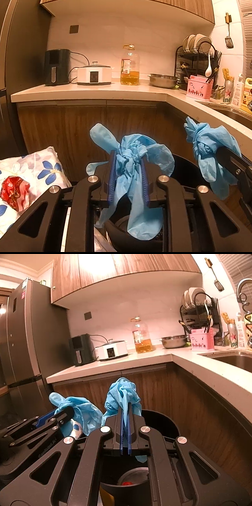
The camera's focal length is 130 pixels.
How far back from the lens is the black bin at [179, 164]? Give it in millimetres. Number only. 291
What's the distance from my viewpoint to the surface at [116, 52]? Give it in millimetres. Number only. 1075
Distance of the surface at [48, 117] from the lens? Give it in millimetres. Number only. 684
Camera-to-surface at [75, 189] range? Give it in millimetres. Number only. 69
What's the z-distance of the surface at [226, 170] from the camera? Give it in millimetres. Number only. 101
Which is the closer of the two, the surface at [200, 205] or the surface at [96, 87]? surface at [200, 205]
Distance of the surface at [48, 34] from the lens? Give it in millimetres. Number only. 866
Distance of the surface at [48, 117] relative to the black bin at [179, 164]? Give it in millimetres. Number only. 735
